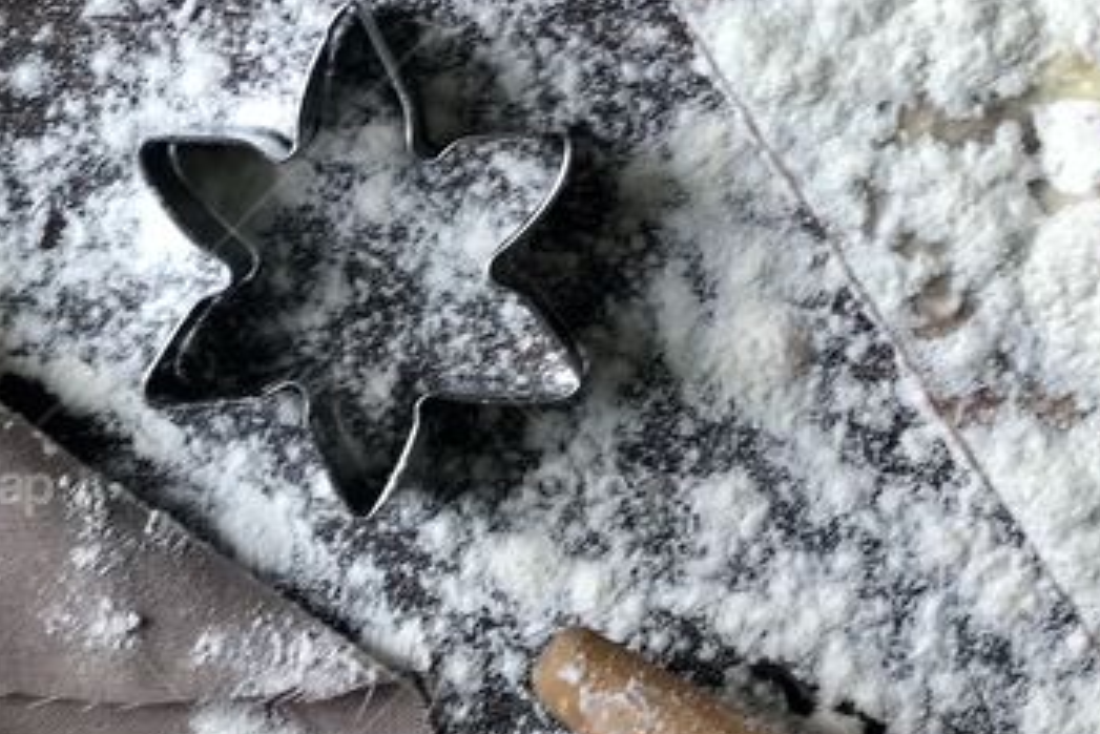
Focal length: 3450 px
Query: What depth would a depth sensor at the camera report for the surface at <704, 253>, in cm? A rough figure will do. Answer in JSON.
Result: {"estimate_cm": 53}
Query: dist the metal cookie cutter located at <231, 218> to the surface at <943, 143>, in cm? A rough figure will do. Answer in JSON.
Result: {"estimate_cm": 11}
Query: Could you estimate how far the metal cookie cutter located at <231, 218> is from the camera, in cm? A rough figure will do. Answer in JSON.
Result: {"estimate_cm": 53}
